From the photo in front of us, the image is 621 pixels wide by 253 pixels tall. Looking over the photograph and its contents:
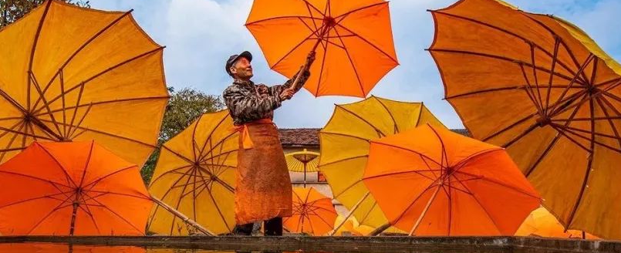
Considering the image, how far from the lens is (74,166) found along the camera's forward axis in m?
7.06

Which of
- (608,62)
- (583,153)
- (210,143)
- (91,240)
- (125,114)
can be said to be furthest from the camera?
(210,143)

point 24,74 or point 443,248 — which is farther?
point 24,74

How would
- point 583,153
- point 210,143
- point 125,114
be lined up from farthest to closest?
1. point 210,143
2. point 125,114
3. point 583,153

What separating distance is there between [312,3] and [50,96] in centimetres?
352

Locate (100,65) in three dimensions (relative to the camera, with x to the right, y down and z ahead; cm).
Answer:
(-279, -81, 749)

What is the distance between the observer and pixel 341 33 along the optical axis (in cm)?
684

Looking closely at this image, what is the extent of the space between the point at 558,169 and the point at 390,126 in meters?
4.88

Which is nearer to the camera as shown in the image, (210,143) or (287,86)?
(287,86)

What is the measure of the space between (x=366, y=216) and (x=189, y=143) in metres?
4.37

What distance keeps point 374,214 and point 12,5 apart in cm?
1086

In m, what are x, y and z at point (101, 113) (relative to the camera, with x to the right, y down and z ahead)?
(-2.93, -0.19, 7.87)

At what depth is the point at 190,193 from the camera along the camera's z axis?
10.9 meters

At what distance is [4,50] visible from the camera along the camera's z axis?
6.50 m

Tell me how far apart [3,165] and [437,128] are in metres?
5.29

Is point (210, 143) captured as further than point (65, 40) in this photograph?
Yes

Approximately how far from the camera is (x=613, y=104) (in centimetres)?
564

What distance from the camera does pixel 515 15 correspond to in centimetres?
555

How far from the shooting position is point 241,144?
20.0ft

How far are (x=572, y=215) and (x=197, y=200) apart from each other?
6835 mm

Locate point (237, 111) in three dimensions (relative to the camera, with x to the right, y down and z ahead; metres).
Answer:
(-0.78, -0.16, 5.99)

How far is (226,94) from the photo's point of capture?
20.1 ft

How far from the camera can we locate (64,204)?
7.54 meters
